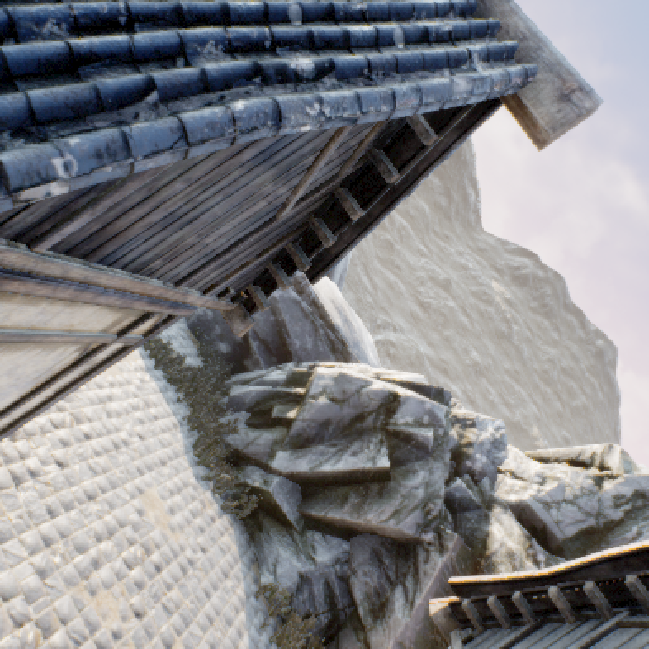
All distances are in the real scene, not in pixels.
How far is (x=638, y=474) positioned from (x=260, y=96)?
1185 cm

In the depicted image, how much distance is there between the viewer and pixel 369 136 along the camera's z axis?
11.9 ft

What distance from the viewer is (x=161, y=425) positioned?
9760mm

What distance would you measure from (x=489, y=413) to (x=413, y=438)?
173ft

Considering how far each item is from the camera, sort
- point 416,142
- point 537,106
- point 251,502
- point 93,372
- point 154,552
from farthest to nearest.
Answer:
point 251,502, point 154,552, point 93,372, point 416,142, point 537,106

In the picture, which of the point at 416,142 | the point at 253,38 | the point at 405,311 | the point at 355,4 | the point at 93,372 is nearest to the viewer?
the point at 253,38

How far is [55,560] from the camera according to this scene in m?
6.12

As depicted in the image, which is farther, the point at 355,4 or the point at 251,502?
the point at 251,502

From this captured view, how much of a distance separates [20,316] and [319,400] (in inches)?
352

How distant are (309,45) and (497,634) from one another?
5.61 m

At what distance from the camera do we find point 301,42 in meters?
2.19

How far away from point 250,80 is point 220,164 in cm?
95

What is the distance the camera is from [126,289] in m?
3.60

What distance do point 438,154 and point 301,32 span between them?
1.77 m

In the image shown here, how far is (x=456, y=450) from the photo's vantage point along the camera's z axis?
462 inches

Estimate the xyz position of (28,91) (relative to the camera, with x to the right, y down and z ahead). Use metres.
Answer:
(-0.87, -0.69, 1.55)

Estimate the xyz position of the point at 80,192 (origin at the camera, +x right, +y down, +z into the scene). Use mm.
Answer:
(-1102, -613, 2426)

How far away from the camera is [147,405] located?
384 inches

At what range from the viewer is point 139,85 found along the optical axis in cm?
172

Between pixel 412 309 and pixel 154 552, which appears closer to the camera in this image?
pixel 154 552

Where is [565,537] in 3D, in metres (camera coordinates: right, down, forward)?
(4.52, 3.90, 10.06)

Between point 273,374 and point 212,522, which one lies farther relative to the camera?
point 273,374

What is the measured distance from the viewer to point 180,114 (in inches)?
69.0
